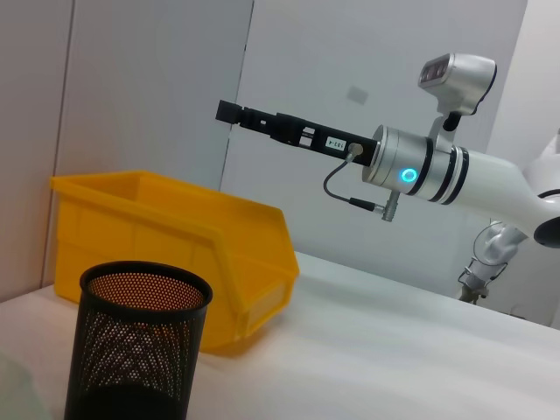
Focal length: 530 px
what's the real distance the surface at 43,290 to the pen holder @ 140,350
roughly 287mm
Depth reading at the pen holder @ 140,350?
roughly 318mm
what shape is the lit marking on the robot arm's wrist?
It's a small glowing ring.
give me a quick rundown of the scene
A black mesh cup stands in front of a yellow plastic bin on a white surface. A white and silver robot arm with a black tool on its end reaches in from the right. Plain pale panels form the background.
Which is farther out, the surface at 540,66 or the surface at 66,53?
the surface at 540,66
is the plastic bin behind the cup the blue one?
no, that bin is yellow
